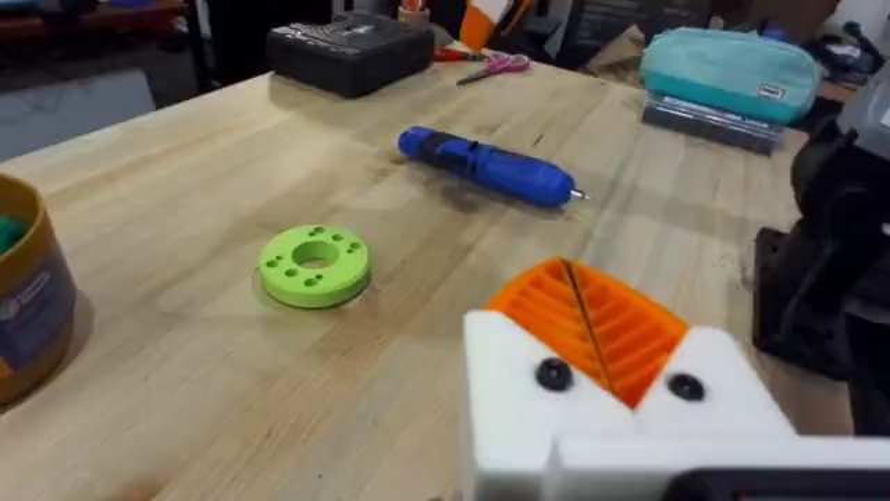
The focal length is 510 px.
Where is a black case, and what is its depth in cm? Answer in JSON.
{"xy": [348, 50], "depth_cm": 70.2}
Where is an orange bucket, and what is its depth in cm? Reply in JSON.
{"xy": [28, 306], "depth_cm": 28.3}
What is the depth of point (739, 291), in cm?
46.3
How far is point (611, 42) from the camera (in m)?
1.452
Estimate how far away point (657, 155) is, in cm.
68.1
